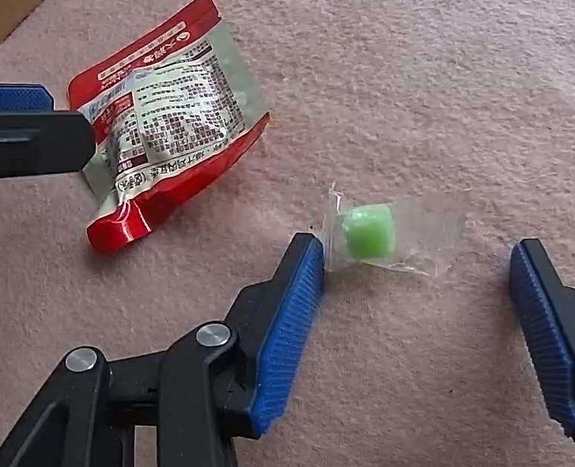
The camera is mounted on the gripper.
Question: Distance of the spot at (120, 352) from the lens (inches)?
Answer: 5.2 inches

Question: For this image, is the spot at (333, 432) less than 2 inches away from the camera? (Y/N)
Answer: N

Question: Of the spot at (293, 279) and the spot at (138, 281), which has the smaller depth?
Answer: the spot at (293, 279)

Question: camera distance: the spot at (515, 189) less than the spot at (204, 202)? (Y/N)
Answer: Y

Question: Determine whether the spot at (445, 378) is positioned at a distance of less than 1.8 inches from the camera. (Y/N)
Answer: N

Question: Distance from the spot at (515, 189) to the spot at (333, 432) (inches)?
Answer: 3.4 inches

